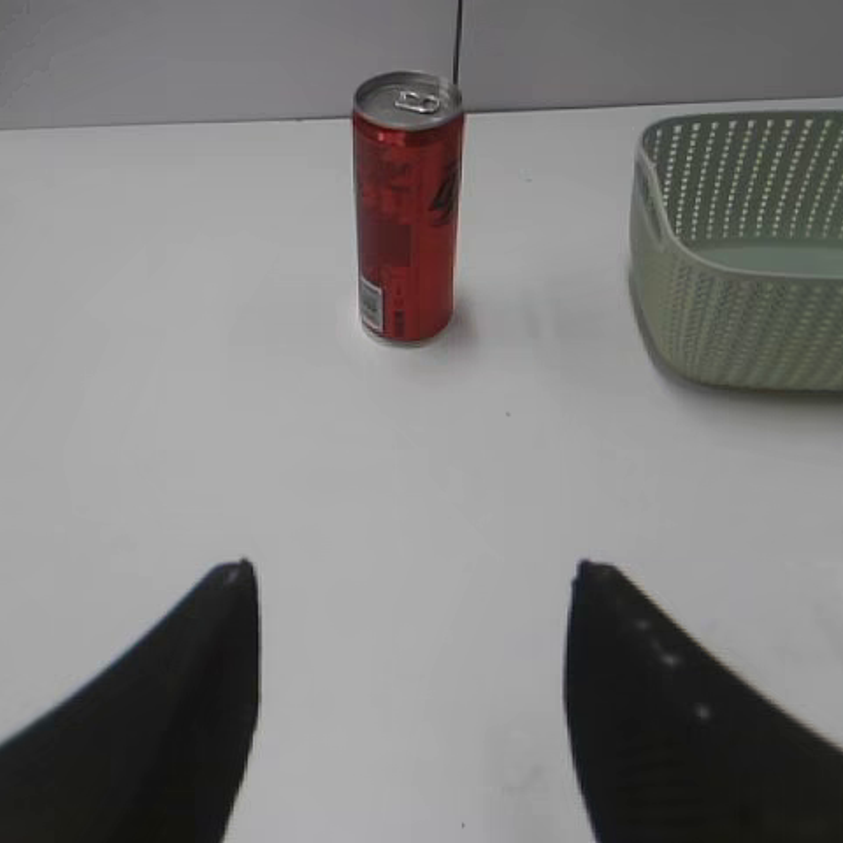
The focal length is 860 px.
how wide is the can, more than 1 inch? Write 1 for yes and 0 for no.

1

What's the camera depth reading for the can? No need to be exact.

~17 inches.

Estimate the physical length of the can from the picture. No need to be exact.

~6 inches.

